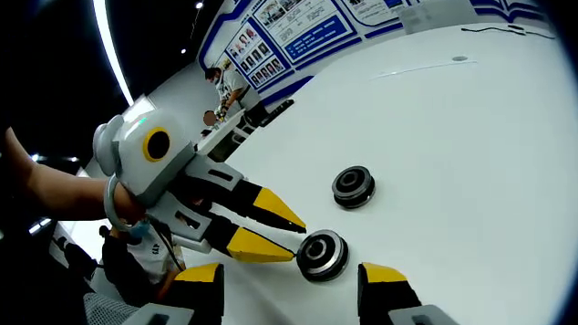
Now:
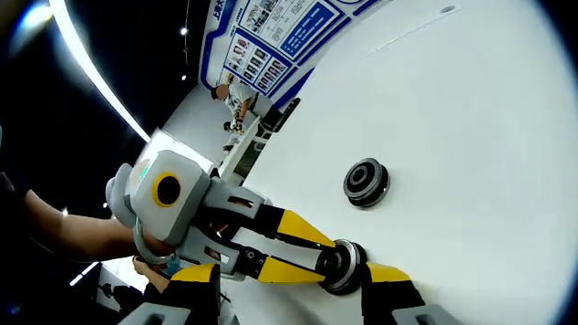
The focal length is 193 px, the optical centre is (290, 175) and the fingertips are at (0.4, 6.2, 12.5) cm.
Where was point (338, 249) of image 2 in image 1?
[324, 238]
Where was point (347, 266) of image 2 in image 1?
[330, 255]
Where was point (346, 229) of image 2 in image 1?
[329, 224]
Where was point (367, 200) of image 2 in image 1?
[353, 201]
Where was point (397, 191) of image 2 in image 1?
[383, 200]
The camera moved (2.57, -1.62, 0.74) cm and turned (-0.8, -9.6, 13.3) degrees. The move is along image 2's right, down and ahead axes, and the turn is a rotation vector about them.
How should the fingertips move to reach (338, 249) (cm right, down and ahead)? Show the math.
Same point in image 1: (324, 238)
Lens distortion: small
With the camera's turn undone = (324, 238) rotated by (0.8, 9.6, -13.3) degrees = (372, 224)
Shift in x = 372 - 338 = 34 px
Pixels from centre = 372 - 290 = 82 px
Depth = (focal length * move right - pixels from centre * move ahead) / shift = (193 * 2.57 - 82 * 0.74) / 34 = (496.01 - 60.68) / 34 = 435.33 / 34 = 12.8 cm
Right of the camera: about 3.4 cm
Down from the camera: about 5.3 cm
Offset = (right, down, depth) - fingertips = (3.4, 5.3, 12.8) - (0.4, 6.2, 12.5) = (3.0, -0.9, 0.3) cm
Between the fingers? maybe
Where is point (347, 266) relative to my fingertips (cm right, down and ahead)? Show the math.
Same point in image 1: (330, 255)
Lens distortion: large, but it has little effect on this depth
With the camera's turn undone = (330, 255) rotated by (0.8, 9.6, -13.3) degrees = (383, 241)
Shift in x = 383 - 347 = 36 px
Pixels from centre = 383 - 290 = 93 px
Depth = (focal length * move right - pixels from centre * move ahead) / shift = (193 * 2.57 - 93 * 0.74) / 36 = (496.01 - 68.82) / 36 = 427.19 / 36 = 11.9 cm
Right of the camera: about 3.9 cm
Down from the camera: about 6.3 cm
Offset = (right, down, depth) - fingertips = (3.9, 6.3, 11.9) - (0.4, 6.2, 12.5) = (3.5, 0.1, -0.6) cm
Between the fingers? maybe
